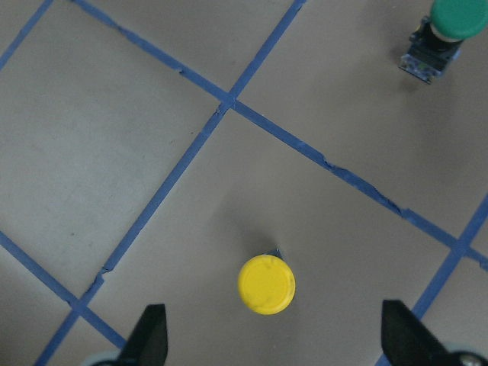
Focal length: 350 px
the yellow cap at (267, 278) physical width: 0.038 metres.
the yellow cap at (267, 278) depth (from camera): 0.239 metres.
